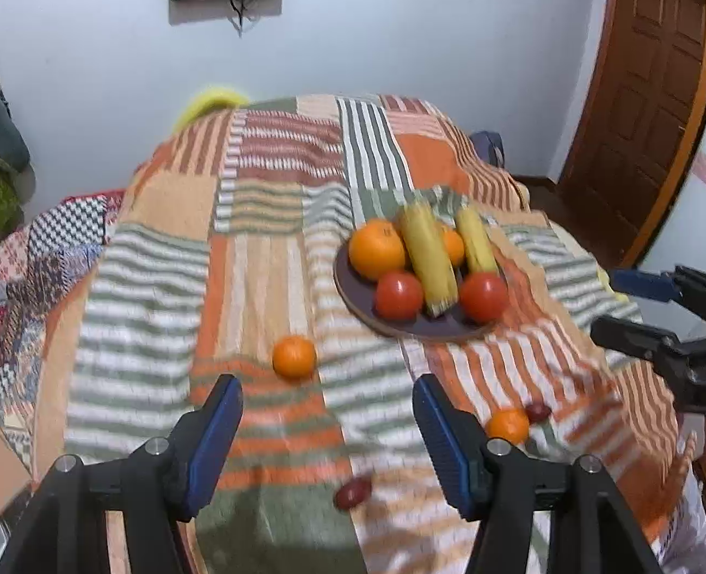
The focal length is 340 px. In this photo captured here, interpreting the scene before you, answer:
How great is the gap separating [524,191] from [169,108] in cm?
123.4

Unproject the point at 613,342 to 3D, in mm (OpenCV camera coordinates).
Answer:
(144, 29, 141)

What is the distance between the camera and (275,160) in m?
0.47

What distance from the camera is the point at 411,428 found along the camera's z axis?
23.6 centimetres

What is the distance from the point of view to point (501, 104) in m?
1.51

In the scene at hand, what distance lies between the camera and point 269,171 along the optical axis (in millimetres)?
459

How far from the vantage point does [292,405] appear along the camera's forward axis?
0.23m

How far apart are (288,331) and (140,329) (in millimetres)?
141

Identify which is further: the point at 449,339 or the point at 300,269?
the point at 300,269

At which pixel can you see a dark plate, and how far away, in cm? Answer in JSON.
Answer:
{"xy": [356, 306], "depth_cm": 31.5}

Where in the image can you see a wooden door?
(644, 96)

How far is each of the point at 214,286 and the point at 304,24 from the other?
3.906 feet

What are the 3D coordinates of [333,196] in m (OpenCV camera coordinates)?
(-0.026, -0.124, 0.447)

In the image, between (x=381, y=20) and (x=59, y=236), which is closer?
(x=59, y=236)

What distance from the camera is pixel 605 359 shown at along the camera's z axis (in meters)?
0.28

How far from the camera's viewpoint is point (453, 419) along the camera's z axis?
0.09 m

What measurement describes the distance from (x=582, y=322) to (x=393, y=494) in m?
0.30

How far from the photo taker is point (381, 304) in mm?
302

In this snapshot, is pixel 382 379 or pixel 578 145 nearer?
pixel 382 379
